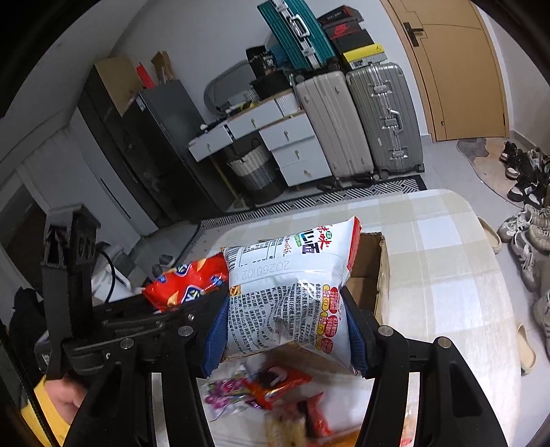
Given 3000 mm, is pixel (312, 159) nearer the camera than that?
Yes

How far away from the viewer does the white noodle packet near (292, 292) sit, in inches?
It's about 3.4 in away.

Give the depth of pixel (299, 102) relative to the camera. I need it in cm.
Approximately 112.8 cm.

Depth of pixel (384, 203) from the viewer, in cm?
Around 42.1 cm.

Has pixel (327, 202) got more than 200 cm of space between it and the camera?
No

